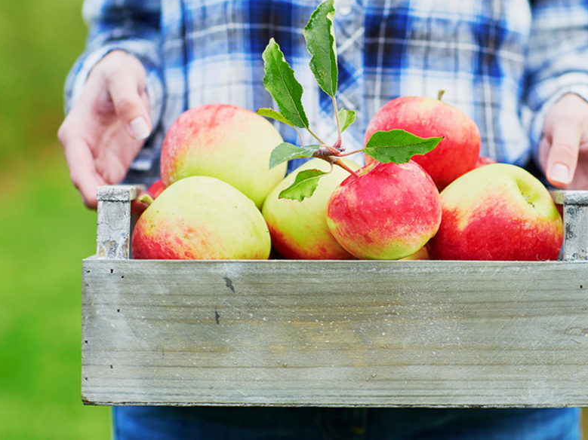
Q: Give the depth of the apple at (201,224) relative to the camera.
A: About 621 millimeters.
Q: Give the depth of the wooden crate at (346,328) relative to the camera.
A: About 592 millimeters.
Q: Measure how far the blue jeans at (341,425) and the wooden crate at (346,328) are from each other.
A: About 177 millimeters.
